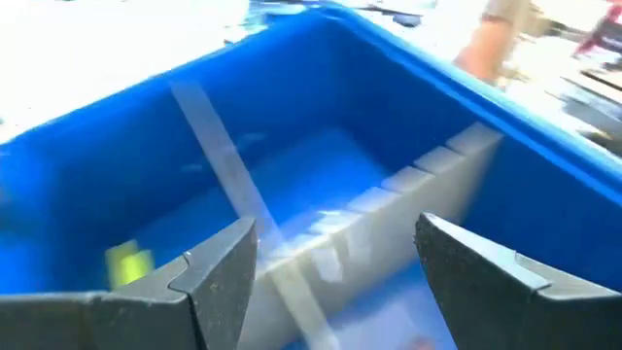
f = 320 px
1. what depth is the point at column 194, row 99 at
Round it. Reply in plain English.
Relative to the camera, the point at column 194, row 99 sits at a depth of 38 cm.
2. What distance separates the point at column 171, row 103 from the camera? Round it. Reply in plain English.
The point at column 171, row 103 has a depth from the camera of 37 cm.
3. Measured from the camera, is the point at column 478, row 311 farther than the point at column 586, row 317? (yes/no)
Yes
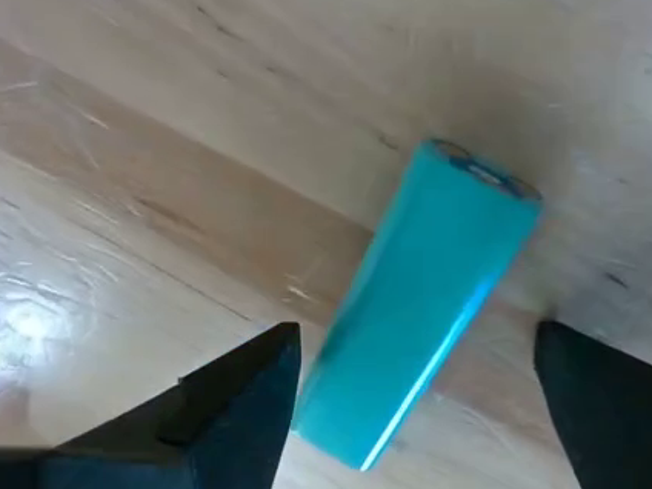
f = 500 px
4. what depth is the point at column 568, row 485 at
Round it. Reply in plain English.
Relative to the camera, the point at column 568, row 485 sits at a depth of 11 cm.
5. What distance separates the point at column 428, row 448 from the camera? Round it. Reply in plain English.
The point at column 428, row 448 has a depth from the camera of 12 cm.
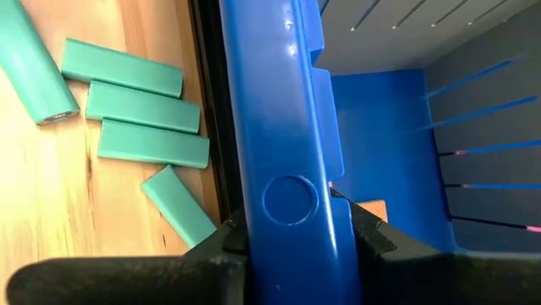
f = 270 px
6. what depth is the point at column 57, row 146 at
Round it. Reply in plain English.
Relative to the camera, the point at column 57, row 146 sits at a depth of 17 cm.
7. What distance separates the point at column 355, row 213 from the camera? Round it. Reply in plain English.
The point at column 355, row 213 has a depth from the camera of 8 cm.
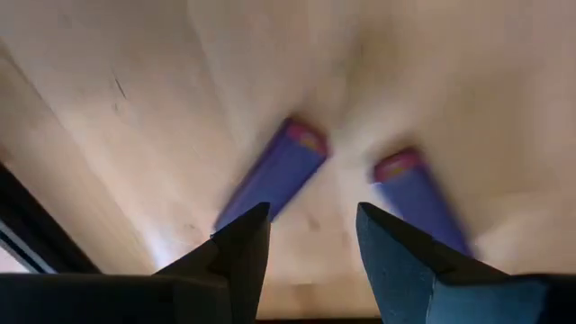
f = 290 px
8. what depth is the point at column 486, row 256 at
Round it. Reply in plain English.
Relative to the camera, the point at column 486, row 256 sits at a depth of 16 cm.
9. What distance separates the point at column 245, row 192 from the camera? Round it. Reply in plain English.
The point at column 245, row 192 has a depth from the camera of 15 cm.
